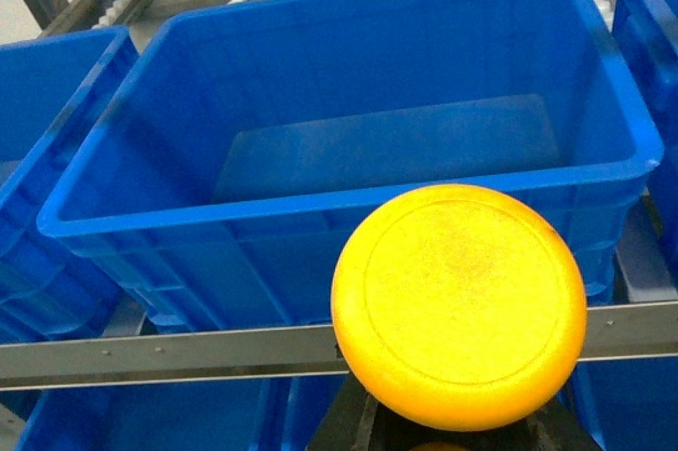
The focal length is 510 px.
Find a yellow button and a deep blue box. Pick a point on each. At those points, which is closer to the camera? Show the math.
Yellow button: pixel (460, 301), depth ≈ 6.9 cm
Deep blue box: pixel (268, 120), depth ≈ 64.3 cm
Depths: 6.9 < 64.3
Closer to the camera: yellow button
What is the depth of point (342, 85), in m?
0.601
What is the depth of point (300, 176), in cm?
58.8
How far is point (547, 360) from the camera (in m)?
0.067
